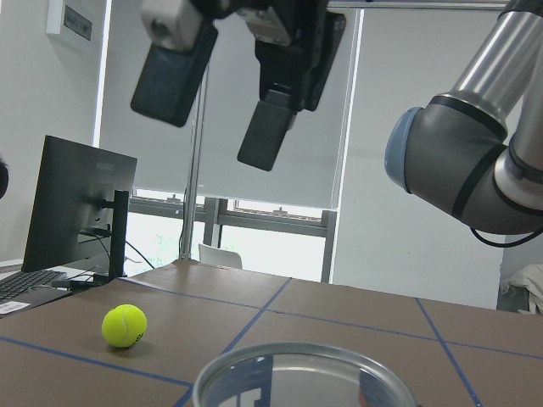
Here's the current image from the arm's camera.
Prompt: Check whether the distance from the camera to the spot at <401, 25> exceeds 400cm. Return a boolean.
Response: false

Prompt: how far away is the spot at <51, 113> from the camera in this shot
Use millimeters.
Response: about 2335mm

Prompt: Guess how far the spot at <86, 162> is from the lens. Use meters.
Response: about 1.046m

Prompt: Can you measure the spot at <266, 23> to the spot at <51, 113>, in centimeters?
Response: about 259.1cm

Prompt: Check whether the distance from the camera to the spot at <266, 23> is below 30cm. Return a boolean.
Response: true

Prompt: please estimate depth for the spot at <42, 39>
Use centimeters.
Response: about 221.1cm

